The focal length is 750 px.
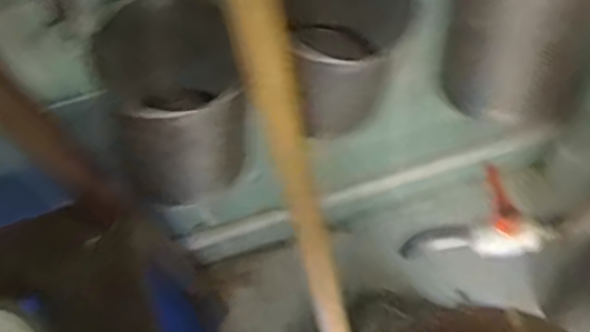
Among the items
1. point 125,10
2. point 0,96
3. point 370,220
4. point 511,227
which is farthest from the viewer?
point 370,220

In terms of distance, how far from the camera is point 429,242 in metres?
0.93

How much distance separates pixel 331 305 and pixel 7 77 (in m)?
0.43

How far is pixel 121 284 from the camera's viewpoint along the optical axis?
73.2 centimetres

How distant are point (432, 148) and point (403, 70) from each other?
137mm

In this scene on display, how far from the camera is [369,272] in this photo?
3.871ft

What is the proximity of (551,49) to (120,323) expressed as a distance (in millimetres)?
474

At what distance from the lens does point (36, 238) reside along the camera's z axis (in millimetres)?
702

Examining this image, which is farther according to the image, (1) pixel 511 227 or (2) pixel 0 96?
(1) pixel 511 227

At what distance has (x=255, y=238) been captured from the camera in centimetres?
115.0

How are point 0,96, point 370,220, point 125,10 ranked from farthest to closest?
point 370,220 → point 125,10 → point 0,96

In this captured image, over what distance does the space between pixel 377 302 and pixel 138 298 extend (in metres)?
0.47

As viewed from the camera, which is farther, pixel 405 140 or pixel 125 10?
pixel 405 140

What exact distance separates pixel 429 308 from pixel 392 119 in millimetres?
333

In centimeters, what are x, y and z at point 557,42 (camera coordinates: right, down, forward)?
(24.7, -11.6, 68.4)

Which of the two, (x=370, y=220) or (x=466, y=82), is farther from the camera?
(x=370, y=220)

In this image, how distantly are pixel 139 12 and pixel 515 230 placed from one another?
51.3 cm

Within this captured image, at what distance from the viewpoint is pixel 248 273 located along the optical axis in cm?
119.1

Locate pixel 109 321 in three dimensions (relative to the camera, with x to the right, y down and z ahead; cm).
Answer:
(-16.7, 14.1, 70.3)

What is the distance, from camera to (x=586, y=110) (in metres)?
1.03

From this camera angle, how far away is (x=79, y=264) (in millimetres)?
715

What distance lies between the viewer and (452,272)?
1163 mm

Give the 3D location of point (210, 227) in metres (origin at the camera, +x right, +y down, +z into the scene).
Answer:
(-0.119, 0.087, 1.093)
